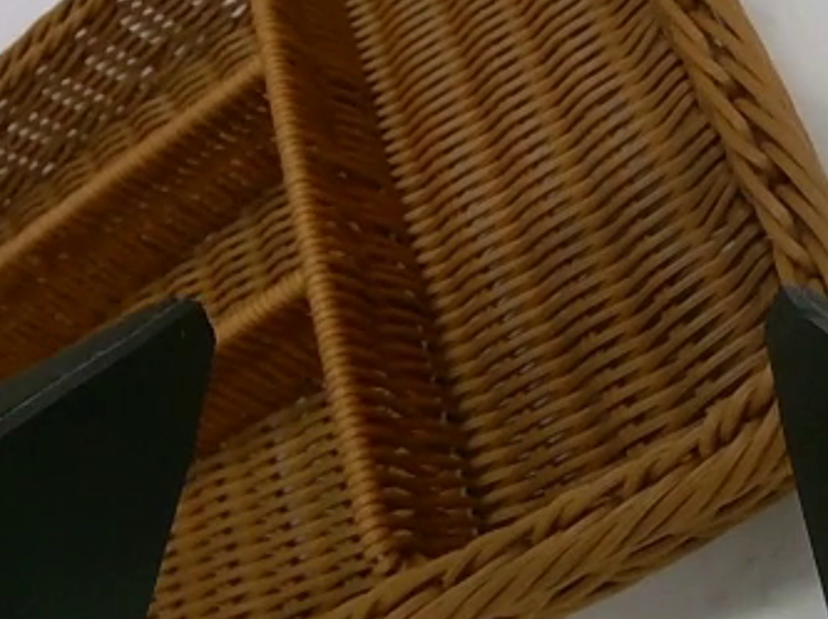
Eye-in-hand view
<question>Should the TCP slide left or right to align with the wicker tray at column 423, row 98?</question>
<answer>left</answer>
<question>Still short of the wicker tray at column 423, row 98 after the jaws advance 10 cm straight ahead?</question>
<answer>yes</answer>
